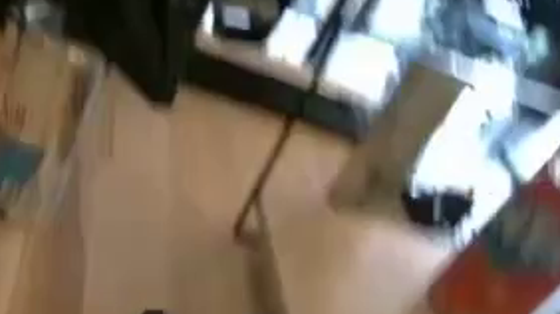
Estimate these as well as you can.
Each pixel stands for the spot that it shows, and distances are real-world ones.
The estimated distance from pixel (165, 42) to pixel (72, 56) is 0.073 m.
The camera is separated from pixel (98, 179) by 0.487 m.
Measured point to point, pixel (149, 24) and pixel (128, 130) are 0.266 m apart.
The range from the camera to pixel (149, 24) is 0.313 m.
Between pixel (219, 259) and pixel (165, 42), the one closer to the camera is pixel (165, 42).
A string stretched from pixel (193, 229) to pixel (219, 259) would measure 0.033 m.
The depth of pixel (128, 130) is 0.567 m.
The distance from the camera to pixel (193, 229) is 0.496 m.
